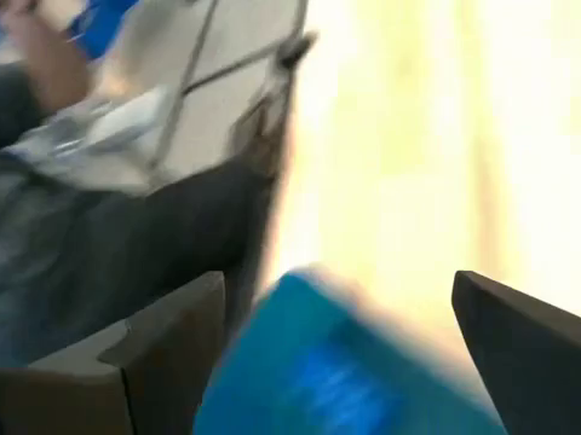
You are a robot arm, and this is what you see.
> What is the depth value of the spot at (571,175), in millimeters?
216 mm.
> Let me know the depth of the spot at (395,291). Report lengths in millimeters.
256 mm.
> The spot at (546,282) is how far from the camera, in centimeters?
20.3 cm.
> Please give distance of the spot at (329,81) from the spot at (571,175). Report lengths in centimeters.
23.9 cm.
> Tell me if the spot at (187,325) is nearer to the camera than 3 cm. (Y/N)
N.
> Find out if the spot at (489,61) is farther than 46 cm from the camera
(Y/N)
N.
